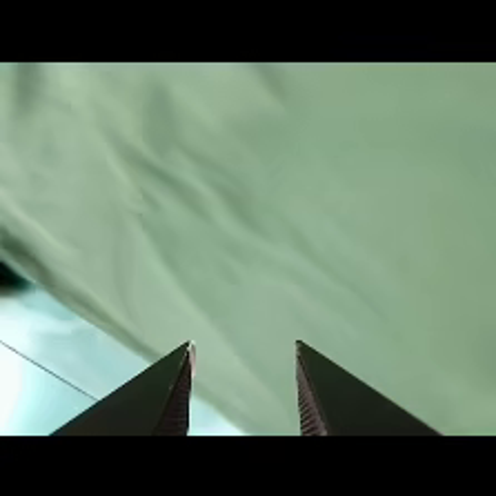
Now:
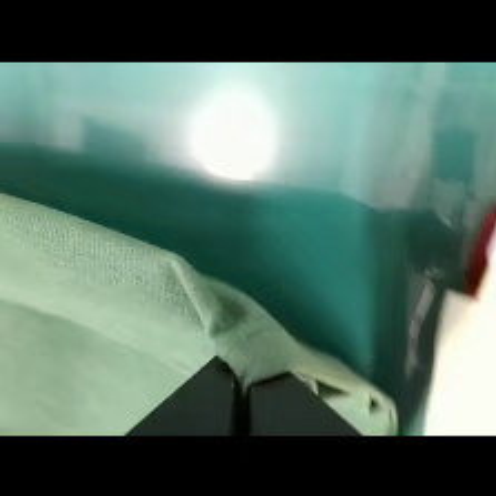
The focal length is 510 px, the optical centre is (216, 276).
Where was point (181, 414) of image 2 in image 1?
on the gripper
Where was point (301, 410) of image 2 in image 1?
on the gripper
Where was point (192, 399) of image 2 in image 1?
on the gripper
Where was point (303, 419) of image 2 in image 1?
on the gripper
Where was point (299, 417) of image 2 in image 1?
on the gripper
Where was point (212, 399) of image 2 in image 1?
on the gripper
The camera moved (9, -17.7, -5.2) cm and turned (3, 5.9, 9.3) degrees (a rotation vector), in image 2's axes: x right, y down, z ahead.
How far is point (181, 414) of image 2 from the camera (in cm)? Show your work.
In image 1: it moves with the camera, so can't triangulate
Depth ≈ 11.3 cm
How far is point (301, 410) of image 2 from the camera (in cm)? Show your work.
In image 1: it moves with the camera, so can't triangulate
Depth ≈ 11.4 cm
